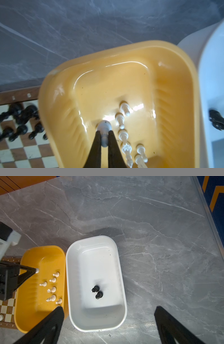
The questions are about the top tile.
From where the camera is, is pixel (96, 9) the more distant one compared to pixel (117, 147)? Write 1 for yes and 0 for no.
1

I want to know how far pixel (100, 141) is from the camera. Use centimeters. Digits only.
7.8

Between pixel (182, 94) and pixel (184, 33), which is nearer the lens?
pixel (182, 94)

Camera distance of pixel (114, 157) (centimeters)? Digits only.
6.3

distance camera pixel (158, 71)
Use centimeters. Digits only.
14.5

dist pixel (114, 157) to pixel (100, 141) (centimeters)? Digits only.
1.9

